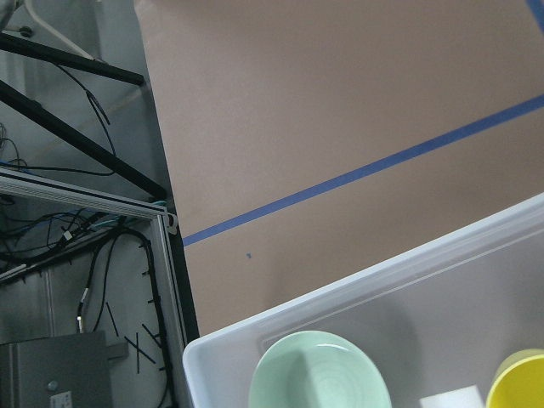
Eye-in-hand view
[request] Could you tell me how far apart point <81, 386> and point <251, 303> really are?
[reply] 103.0 cm
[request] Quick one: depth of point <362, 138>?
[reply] 38.2 cm
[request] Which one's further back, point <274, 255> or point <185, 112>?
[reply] point <185, 112>
